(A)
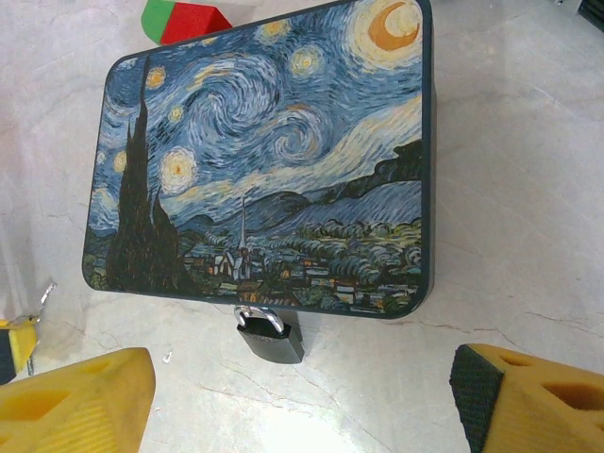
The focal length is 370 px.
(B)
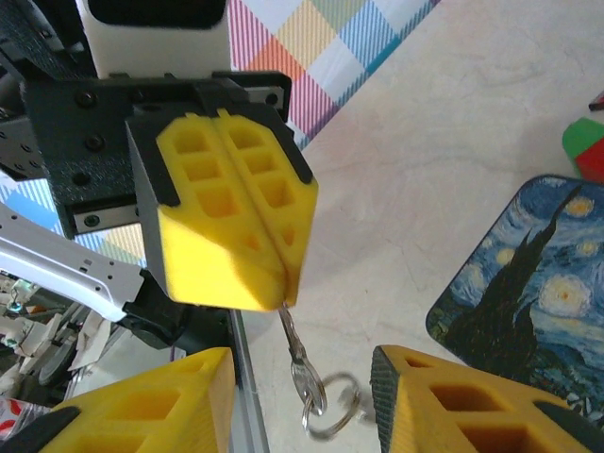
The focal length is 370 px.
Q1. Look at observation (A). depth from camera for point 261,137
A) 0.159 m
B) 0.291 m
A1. A) 0.159 m

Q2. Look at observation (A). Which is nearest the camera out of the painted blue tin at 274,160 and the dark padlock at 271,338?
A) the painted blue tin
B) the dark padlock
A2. A) the painted blue tin

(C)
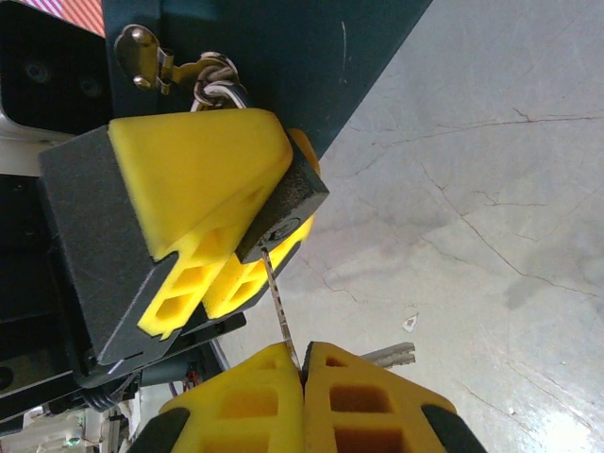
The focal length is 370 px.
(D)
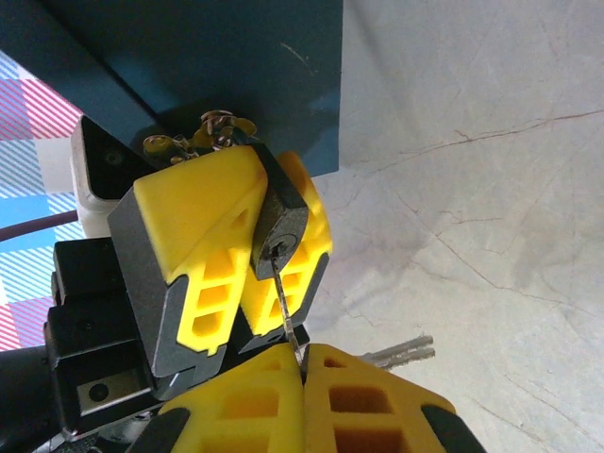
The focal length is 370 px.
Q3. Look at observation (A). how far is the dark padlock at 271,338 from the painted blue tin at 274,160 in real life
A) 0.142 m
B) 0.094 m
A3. B) 0.094 m

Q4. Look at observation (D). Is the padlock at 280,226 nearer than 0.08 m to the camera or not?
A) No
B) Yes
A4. A) No

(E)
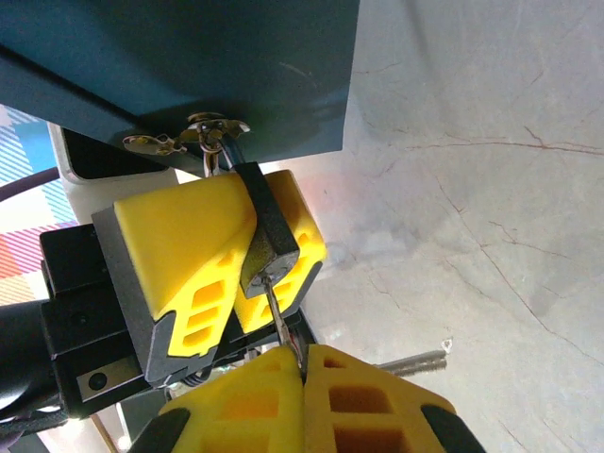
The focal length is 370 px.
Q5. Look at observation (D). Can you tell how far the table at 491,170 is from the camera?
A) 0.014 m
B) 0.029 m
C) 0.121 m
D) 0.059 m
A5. C) 0.121 m

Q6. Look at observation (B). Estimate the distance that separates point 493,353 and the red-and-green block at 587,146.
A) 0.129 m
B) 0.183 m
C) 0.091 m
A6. B) 0.183 m

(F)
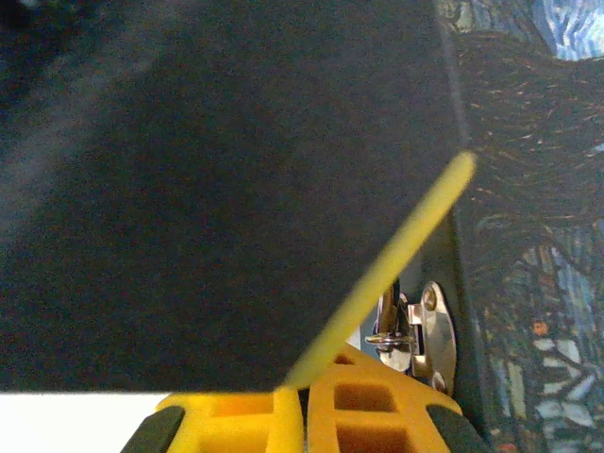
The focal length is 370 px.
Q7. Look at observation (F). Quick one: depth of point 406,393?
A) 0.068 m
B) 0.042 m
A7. A) 0.068 m

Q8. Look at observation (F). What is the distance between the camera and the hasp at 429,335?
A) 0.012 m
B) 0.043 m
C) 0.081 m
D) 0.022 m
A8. C) 0.081 m

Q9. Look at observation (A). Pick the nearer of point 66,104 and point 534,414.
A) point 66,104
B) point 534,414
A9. B) point 534,414

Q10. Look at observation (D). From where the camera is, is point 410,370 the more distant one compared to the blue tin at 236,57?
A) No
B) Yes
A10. B) Yes

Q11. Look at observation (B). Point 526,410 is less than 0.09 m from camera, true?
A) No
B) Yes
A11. B) Yes

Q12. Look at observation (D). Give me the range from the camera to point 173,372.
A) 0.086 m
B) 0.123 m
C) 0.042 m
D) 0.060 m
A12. B) 0.123 m

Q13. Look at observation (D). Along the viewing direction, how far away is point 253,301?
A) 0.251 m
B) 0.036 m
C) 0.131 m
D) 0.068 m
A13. C) 0.131 m

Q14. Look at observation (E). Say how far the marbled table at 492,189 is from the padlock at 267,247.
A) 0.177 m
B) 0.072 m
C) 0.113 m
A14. B) 0.072 m

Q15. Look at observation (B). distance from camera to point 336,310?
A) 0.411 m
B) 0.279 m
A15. A) 0.411 m

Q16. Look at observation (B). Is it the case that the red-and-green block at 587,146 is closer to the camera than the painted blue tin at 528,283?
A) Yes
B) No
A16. B) No

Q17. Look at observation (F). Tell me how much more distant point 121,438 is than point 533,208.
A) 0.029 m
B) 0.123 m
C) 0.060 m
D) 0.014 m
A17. C) 0.060 m

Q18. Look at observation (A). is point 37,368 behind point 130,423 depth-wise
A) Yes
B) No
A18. A) Yes

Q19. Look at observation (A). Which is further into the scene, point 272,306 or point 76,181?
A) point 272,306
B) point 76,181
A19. B) point 76,181

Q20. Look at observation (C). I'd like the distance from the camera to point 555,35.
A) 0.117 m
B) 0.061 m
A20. A) 0.117 m

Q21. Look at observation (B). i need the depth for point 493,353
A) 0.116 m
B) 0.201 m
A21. B) 0.201 m

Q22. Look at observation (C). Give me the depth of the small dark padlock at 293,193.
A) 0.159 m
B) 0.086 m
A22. B) 0.086 m

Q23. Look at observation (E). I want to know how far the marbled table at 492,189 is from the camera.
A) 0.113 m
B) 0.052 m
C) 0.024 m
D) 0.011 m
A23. A) 0.113 m

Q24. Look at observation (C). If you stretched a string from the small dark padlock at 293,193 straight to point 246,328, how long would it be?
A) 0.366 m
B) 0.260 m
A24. B) 0.260 m

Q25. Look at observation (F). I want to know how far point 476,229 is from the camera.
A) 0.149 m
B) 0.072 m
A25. B) 0.072 m

